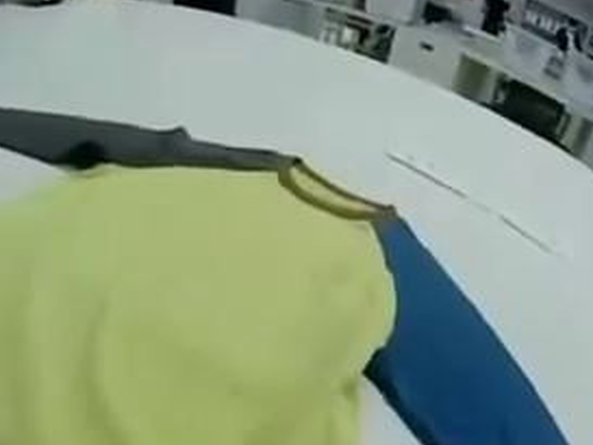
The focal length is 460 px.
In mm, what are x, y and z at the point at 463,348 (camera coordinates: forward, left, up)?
(340, -136, -94)

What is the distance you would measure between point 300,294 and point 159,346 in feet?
0.39

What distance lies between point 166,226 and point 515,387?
1.045 feet

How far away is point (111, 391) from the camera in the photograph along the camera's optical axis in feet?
0.77

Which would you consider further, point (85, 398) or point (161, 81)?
point (161, 81)

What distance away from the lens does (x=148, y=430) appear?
0.22m

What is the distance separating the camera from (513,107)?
3006 mm

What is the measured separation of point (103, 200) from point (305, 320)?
217mm

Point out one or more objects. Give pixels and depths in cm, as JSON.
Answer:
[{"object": "blue sleeve", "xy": [470, 389], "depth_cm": 30.5}]

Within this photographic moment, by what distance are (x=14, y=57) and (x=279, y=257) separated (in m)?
0.76

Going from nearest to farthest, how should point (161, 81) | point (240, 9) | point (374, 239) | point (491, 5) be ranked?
point (374, 239), point (161, 81), point (240, 9), point (491, 5)

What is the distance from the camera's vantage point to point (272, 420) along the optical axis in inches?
9.69

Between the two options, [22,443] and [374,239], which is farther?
[374,239]

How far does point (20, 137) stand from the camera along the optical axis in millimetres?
475

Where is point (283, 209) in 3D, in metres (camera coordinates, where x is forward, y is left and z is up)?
(0.443, 0.012, 0.013)

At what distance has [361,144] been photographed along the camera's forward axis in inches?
25.41

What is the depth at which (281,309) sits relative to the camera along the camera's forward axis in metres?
0.33

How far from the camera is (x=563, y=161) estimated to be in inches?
36.14
